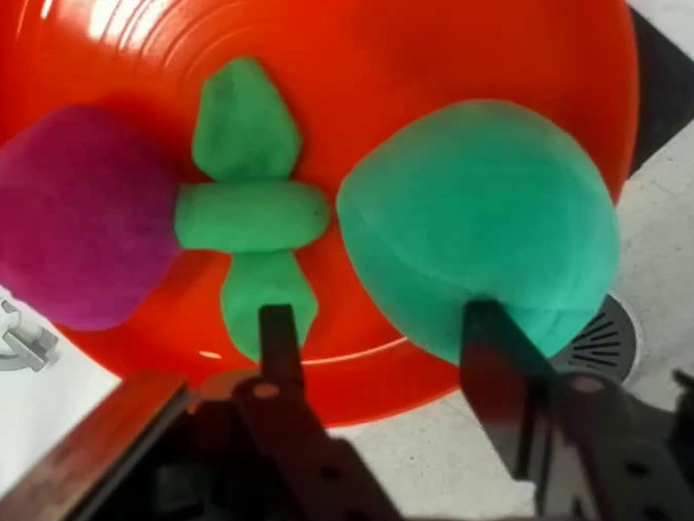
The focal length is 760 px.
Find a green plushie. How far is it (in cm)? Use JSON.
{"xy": [476, 214], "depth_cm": 16.2}
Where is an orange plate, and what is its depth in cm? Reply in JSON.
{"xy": [417, 5], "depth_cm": 19.8}
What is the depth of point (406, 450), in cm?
123.8
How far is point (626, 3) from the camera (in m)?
0.174
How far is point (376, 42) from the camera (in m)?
0.204
